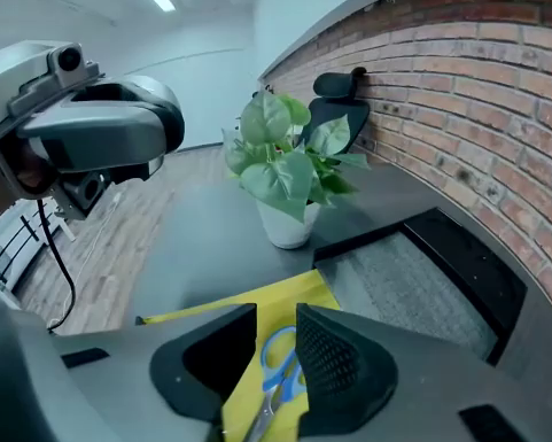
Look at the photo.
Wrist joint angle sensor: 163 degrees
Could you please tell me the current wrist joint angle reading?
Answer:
163 degrees
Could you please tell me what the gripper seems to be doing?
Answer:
Reaching for or grasping scissors
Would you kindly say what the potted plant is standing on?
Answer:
The grey tabletop
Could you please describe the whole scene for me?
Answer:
Two dark gripper fingers are positioned around a pair of blue-handled scissors lying on something flat and yellow on a grey table. A leafy green plant in a white pot and a black-edged object with a grey surface are also on the table, and part of a robot arm is visible at the left. Behind them are a brick wall, a black office chair and a pale wood-look floor.
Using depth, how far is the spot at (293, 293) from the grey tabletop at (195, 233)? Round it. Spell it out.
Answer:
twenty-three centimetres
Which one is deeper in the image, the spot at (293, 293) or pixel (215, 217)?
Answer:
pixel (215, 217)
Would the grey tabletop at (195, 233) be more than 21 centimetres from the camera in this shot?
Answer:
yep
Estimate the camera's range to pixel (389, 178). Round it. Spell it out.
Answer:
fifty centimetres
